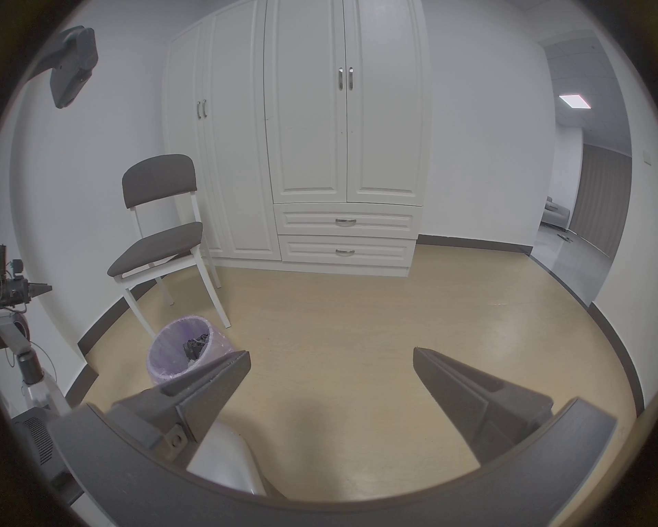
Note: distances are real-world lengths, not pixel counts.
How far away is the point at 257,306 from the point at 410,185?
985 millimetres

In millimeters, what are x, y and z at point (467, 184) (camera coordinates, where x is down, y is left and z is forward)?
(-648, -1132, 1144)

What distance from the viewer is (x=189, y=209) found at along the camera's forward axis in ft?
3.249

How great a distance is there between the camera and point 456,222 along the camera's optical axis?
4.367 feet

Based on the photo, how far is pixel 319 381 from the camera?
0.543 metres

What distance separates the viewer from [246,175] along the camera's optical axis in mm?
858

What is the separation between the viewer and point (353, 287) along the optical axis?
3.295ft

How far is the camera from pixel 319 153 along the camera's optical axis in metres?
0.770

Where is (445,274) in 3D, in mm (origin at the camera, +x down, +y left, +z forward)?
(71, -799, 1078)

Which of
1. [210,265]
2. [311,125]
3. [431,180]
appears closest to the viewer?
[311,125]

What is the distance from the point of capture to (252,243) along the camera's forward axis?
1076 mm

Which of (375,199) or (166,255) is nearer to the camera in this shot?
(166,255)

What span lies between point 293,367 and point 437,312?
2.363ft

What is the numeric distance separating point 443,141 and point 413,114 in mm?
679

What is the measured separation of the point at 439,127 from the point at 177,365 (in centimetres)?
195.5

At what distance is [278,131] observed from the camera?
72.9cm

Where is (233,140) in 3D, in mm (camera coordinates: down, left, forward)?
(-659, 506, 761)

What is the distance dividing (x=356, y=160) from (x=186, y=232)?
82.1 centimetres

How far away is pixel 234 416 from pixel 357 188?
1050 mm

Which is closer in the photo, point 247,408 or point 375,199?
point 247,408

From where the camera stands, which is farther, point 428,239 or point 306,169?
point 428,239

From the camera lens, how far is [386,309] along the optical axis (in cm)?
83.9

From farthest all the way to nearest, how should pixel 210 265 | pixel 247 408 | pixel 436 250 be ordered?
pixel 436 250 > pixel 210 265 > pixel 247 408
